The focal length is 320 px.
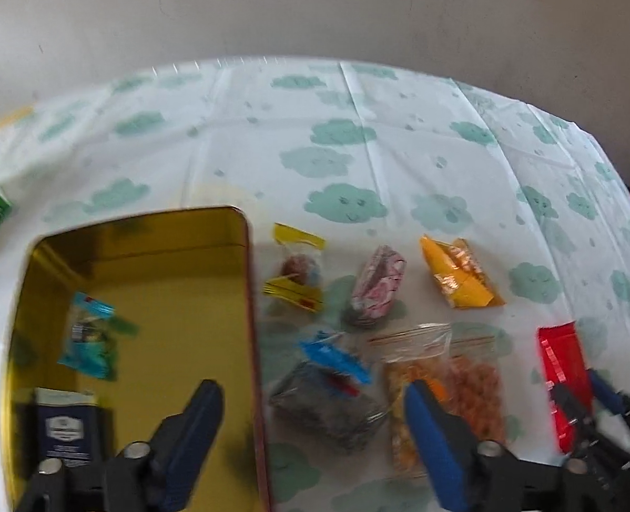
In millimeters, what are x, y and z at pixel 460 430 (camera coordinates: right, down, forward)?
(45, 52, 81)

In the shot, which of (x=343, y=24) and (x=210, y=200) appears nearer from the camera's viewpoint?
(x=210, y=200)

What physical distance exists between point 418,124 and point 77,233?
1.189ft

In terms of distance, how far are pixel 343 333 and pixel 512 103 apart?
51.9 cm

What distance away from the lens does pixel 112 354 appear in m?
0.192

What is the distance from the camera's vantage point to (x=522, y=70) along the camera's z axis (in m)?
0.950

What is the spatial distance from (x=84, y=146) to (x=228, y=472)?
0.377 meters

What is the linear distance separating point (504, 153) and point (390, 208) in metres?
0.212

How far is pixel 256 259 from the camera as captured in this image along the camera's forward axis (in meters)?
0.240

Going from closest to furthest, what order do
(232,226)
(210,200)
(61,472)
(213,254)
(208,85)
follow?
(61,472) → (232,226) → (213,254) → (210,200) → (208,85)

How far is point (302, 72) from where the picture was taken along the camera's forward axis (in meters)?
0.396

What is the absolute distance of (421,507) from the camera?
0.516 feet

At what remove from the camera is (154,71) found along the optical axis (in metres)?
0.396

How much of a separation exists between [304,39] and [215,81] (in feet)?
2.482

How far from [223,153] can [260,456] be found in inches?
10.44

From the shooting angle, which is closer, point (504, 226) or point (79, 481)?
point (79, 481)

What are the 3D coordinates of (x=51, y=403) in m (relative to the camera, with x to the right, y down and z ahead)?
(-0.184, 0.094, 0.151)

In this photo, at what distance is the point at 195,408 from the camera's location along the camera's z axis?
0.092 metres

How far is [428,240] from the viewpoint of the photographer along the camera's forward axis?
0.739 feet

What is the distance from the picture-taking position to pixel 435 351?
189mm

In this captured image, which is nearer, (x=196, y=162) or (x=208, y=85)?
(x=196, y=162)

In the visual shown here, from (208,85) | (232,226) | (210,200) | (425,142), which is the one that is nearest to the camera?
(232,226)

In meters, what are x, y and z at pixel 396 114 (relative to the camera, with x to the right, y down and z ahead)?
(0.096, -0.173, 0.358)
